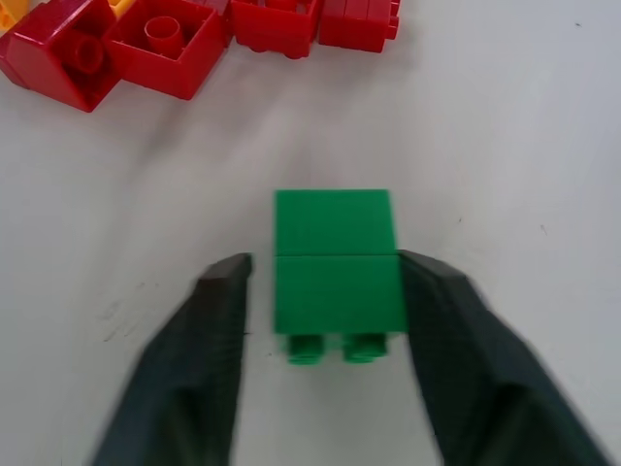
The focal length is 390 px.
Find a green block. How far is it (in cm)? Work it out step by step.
Location: (331, 222)
Edges: (276, 223), (392, 223)
Apparent size = 392 - 276 = 116 px
Physical size: about 3.2 cm
Depth = focal length * physical size / apparent size = 390 * 3.2 / 116 = 10.8 cm
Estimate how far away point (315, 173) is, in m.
0.140
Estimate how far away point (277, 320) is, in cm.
9.2
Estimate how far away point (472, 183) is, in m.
0.140
